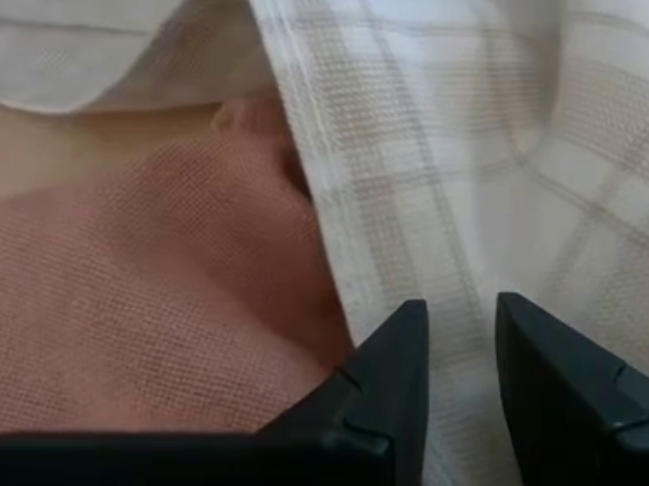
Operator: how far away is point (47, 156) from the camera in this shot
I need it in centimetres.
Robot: approx. 17.0 centimetres
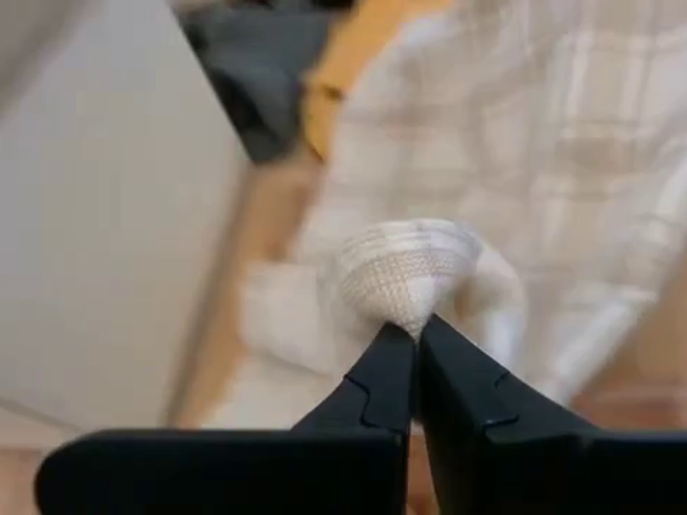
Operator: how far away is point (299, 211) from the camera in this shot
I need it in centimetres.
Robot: approx. 41.5 centimetres
